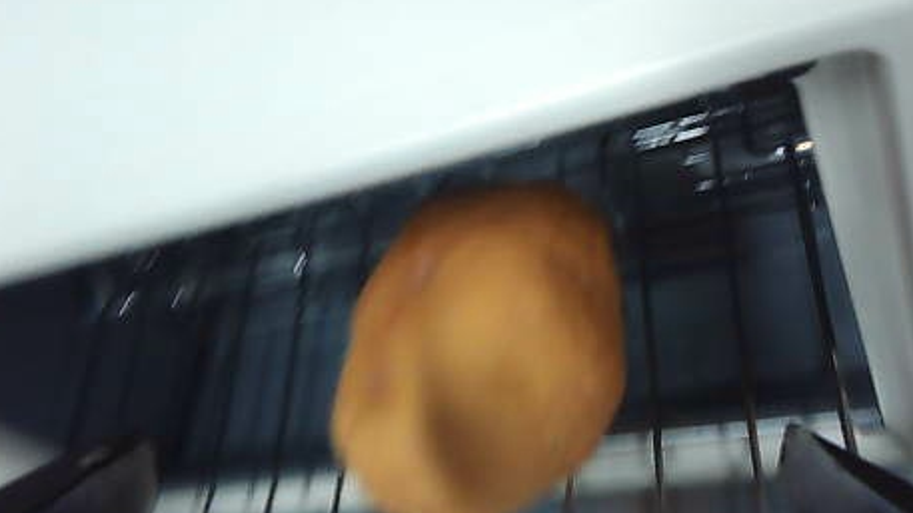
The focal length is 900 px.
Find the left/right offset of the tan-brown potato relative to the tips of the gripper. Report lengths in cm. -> Roughly 0.3 cm right for the tan-brown potato.
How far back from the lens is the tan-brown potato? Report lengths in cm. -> Maybe 18.6 cm.
